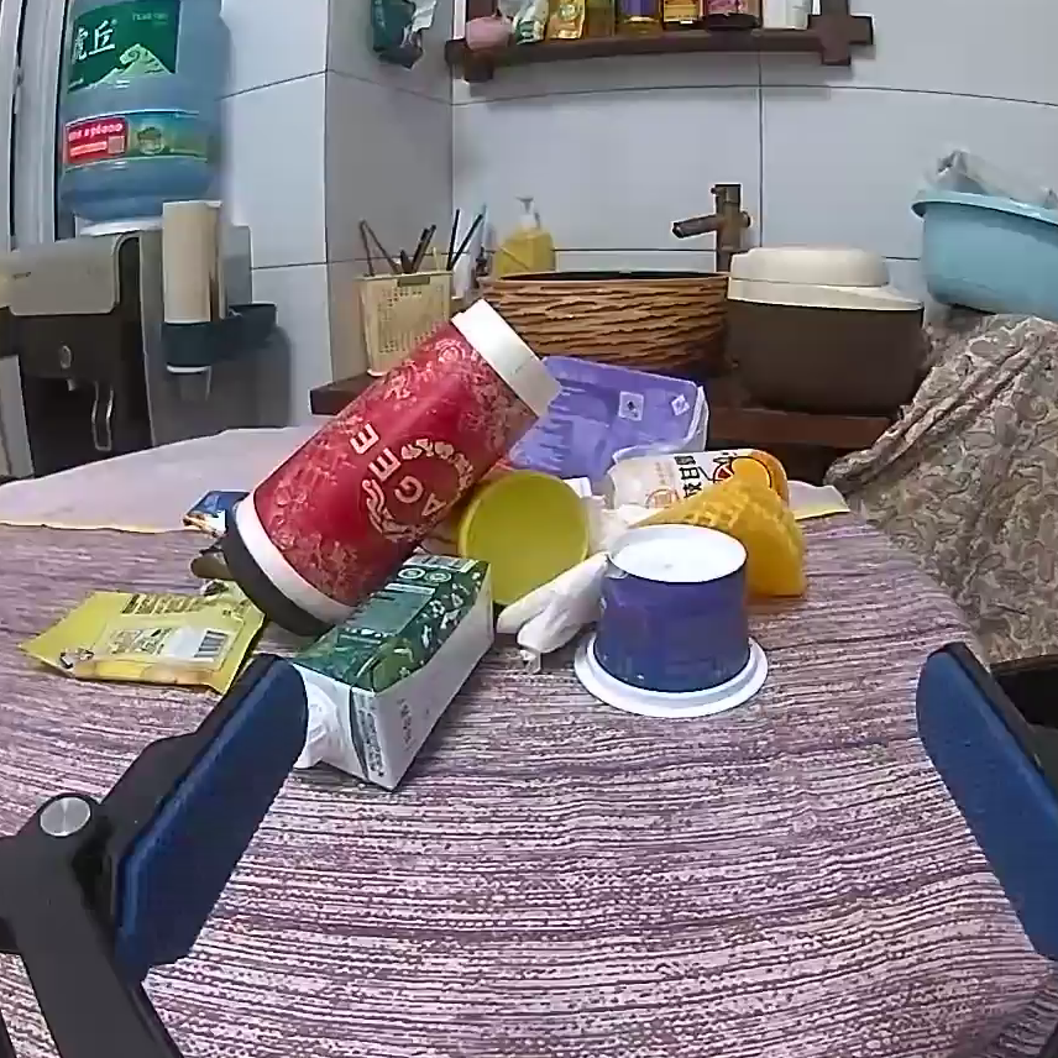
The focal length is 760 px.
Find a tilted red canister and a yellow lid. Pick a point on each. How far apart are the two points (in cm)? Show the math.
Tilted red canister: pixel (388, 461), depth ≈ 33.1 cm
Yellow lid: pixel (522, 532), depth ≈ 37.1 cm
Difference across the image ≈ 6.6 cm
Depth difference = 37.1 - 33.1 = 4.0 cm
Straight-line distance = sqrt(difference across the image^2 + depth difference^2) = sqrt(6.6^2 + 4.0^2) = 7.7 cm
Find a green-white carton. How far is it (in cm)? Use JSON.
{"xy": [398, 661], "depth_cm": 26.2}
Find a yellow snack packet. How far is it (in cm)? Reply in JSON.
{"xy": [147, 635], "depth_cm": 32.9}
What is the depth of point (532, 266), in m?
1.30
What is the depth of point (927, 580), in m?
0.43
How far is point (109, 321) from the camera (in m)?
0.85
